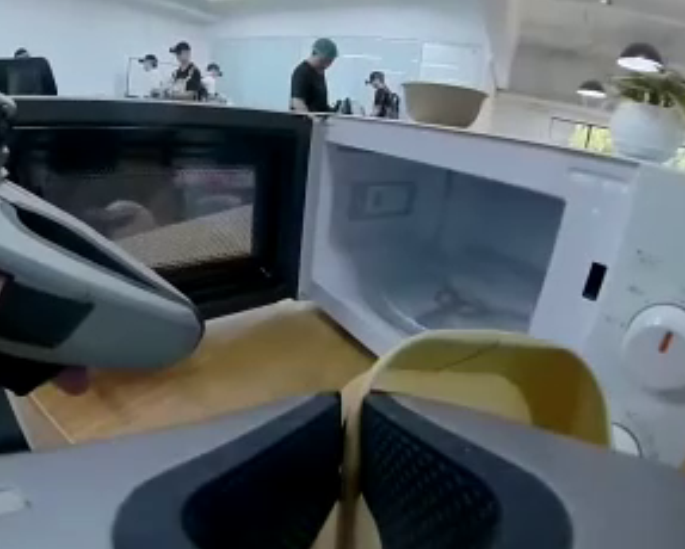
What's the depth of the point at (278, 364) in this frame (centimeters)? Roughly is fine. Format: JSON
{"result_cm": 38}
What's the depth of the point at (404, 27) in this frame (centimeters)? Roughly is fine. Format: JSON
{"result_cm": 428}
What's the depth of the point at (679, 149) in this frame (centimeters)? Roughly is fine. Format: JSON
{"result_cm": 20}
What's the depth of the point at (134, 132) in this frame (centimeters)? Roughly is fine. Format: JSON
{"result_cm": 28}
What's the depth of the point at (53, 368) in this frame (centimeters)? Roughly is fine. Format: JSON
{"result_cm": 12}
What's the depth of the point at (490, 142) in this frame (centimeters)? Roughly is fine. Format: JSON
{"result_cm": 23}
